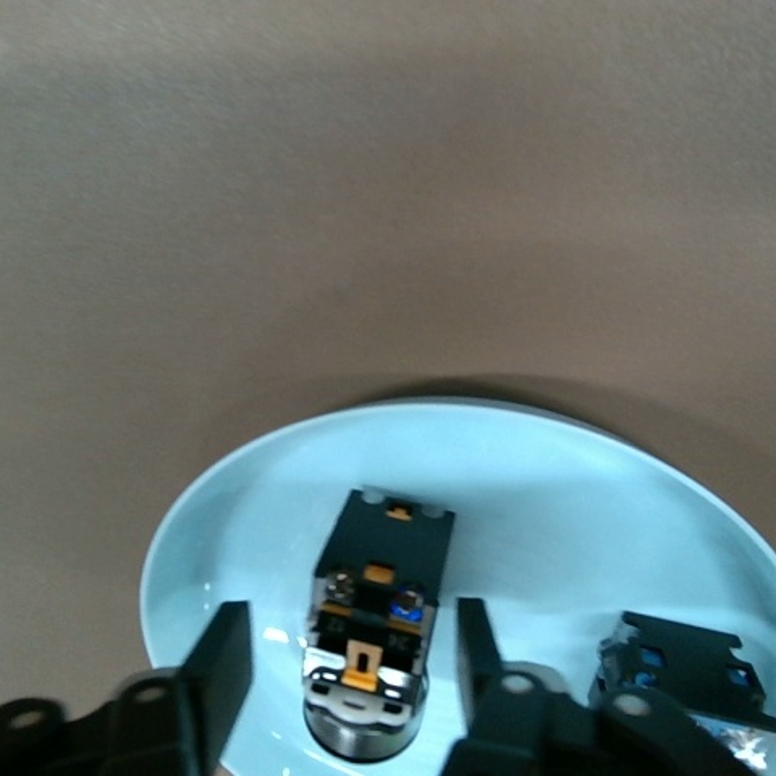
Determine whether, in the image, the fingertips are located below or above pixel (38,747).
In the image, the fingertips are above pixel (38,747).
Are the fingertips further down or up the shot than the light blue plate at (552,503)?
In the shot, the fingertips appear further down.
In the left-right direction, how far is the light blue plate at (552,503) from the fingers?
Probably 1.9 inches to the right.
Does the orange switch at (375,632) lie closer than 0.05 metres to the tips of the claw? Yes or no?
Yes
